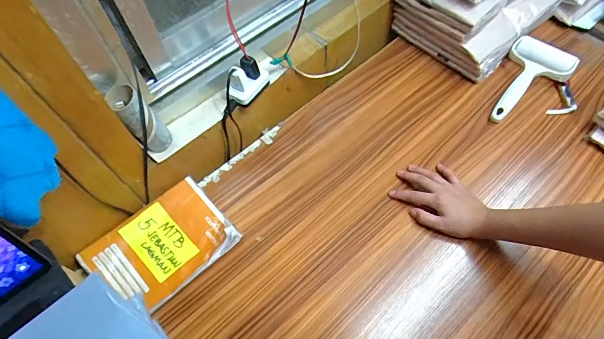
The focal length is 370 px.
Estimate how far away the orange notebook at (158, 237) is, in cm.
55.2
